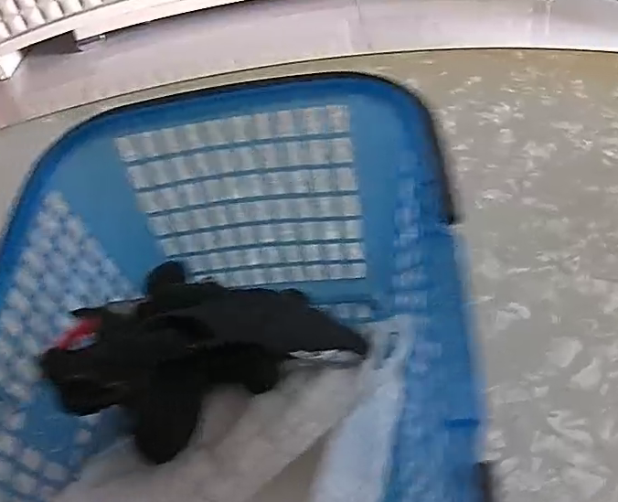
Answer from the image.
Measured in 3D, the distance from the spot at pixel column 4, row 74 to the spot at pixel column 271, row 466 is 189.3 centimeters.
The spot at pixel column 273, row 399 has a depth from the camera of 21.1 centimeters.
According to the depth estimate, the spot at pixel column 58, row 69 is 157.4 centimeters from the camera.
